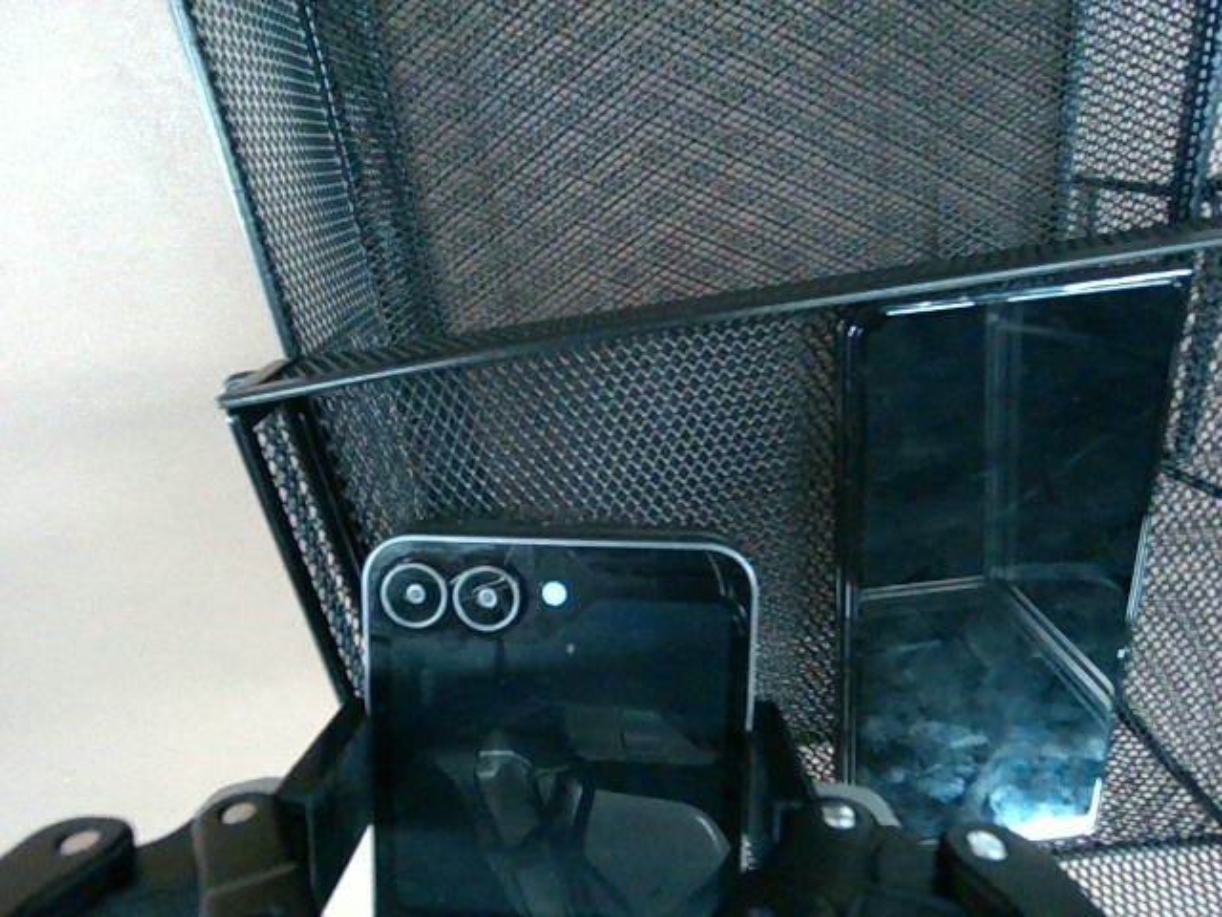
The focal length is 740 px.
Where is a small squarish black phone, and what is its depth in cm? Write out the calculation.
Location: (556, 652)
Edge pixels: (375, 725), (762, 725)
Span in pixels = 762 - 375 = 387 px
True span: about 7.5 cm
Depth = focal length * true span / span in pixels = 740 * 7.5 / 387 = 14.3 cm
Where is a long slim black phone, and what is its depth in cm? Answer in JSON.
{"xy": [991, 554], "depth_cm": 17.1}
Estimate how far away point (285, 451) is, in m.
0.162
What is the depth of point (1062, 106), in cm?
25.5
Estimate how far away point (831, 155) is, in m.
0.261
